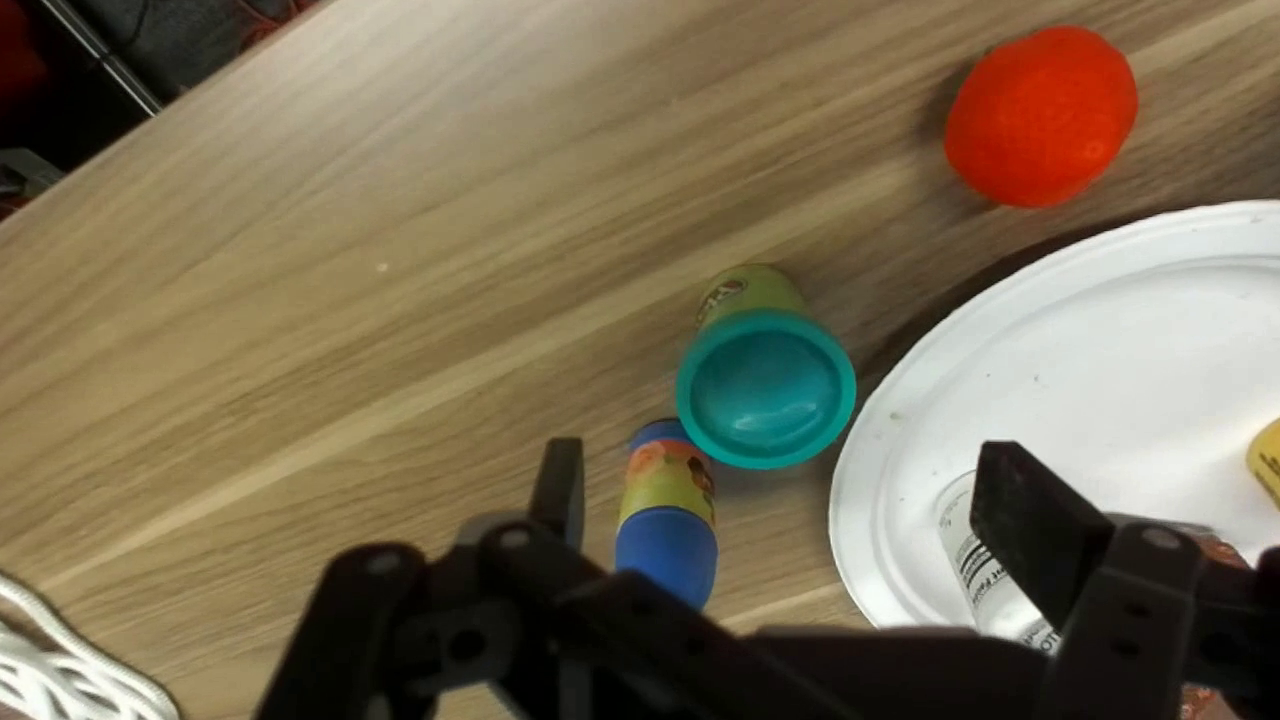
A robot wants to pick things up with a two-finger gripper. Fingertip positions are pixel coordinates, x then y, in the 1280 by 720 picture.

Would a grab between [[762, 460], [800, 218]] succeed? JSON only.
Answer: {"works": true}

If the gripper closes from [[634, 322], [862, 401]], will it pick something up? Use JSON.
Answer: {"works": true}

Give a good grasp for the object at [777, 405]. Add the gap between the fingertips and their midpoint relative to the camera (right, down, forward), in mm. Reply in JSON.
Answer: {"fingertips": [[646, 367], [872, 328]], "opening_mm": 72, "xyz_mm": [36, -5, 233]}

